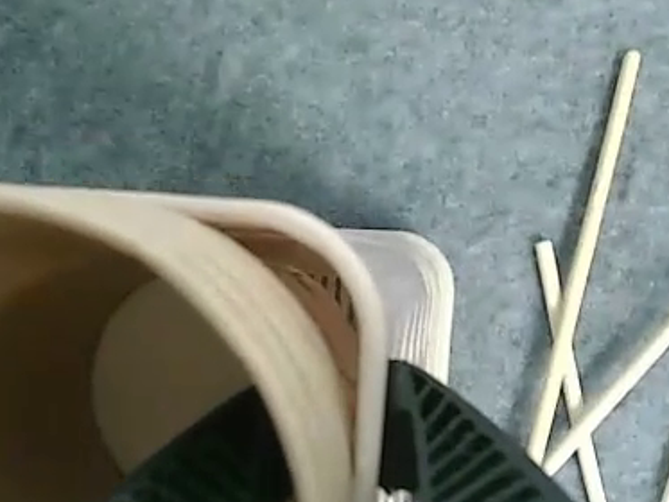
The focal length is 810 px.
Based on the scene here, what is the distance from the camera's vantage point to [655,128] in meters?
0.260

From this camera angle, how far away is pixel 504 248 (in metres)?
0.268

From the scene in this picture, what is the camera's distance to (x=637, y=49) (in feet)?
0.865

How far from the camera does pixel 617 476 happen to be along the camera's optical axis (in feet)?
0.826

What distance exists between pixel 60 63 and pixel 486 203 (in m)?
0.166

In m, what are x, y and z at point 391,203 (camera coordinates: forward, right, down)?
(0.278, 0.020, -0.016)

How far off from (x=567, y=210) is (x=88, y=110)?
6.94 inches

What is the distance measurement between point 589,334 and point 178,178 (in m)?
0.153

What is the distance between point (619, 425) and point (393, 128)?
124 millimetres

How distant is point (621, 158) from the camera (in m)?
0.262

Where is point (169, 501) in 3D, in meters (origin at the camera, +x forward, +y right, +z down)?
(0.097, -0.019, 0.029)

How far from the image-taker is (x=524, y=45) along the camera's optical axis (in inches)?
10.73

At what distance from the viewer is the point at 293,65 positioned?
0.290m

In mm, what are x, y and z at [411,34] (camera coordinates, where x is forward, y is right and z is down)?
(282, 27, -76)

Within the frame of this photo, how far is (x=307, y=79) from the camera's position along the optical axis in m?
0.288

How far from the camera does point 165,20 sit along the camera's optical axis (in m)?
0.301

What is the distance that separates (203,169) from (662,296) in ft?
0.535
